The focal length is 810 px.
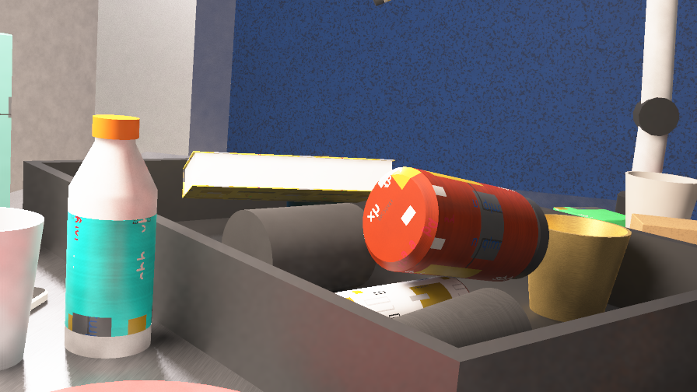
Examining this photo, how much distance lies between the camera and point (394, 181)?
55.3 cm

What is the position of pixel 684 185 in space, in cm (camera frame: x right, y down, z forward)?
(39.9, -1.2, 96.1)

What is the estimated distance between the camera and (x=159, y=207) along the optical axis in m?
0.919

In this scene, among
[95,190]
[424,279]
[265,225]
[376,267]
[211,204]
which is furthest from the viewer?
[211,204]

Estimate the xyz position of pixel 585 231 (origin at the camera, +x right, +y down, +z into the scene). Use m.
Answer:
(0.217, 0.032, 0.742)

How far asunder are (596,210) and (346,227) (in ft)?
1.819

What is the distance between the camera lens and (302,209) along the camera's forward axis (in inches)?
26.58

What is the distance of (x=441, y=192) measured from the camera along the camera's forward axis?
0.537 metres

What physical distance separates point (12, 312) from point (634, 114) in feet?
3.339

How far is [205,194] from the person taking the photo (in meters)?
0.777

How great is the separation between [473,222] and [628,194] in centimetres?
52.4

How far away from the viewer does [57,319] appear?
598mm

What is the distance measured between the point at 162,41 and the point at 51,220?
6.246 ft

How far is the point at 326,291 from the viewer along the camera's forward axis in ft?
1.539

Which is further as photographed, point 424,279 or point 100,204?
point 424,279

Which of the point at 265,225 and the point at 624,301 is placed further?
the point at 624,301

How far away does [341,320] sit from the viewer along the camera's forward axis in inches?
17.41
